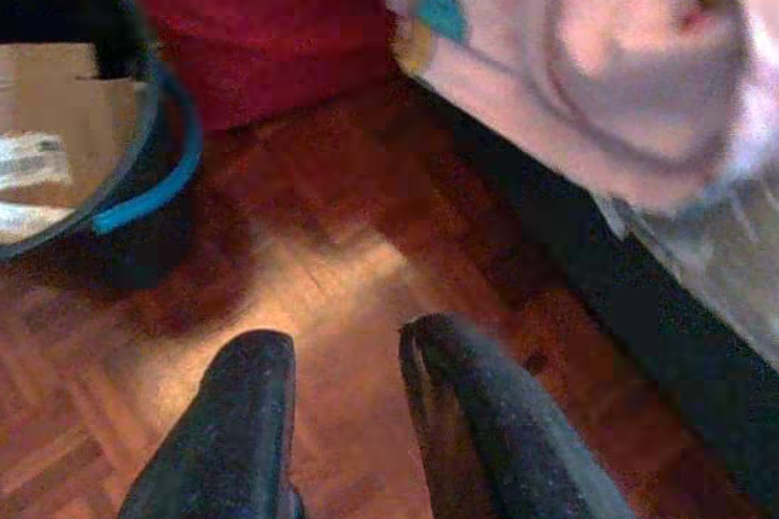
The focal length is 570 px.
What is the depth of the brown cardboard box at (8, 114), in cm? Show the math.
Actual size ≈ 16.3 cm
Edge pixels: (4, 45), (14, 201)
Size in pixels = √((14 − 4)² + (201 − 45)²) = 156 px
Depth = focal length × actual size / size in pixels = 570 × 16.3 / 156 = 59.6 cm
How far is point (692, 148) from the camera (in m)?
0.38
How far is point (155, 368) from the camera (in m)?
0.74
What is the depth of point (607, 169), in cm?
42.6
